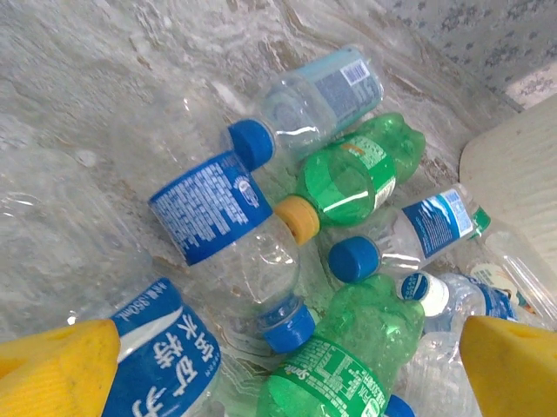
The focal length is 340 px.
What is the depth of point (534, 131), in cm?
35.4
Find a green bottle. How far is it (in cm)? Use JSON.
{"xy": [341, 375], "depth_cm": 17.4}
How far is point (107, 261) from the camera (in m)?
0.184
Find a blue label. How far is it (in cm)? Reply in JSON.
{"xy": [215, 203], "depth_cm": 16.6}
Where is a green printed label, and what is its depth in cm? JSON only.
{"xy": [378, 161], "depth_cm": 23.7}
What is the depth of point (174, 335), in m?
0.132
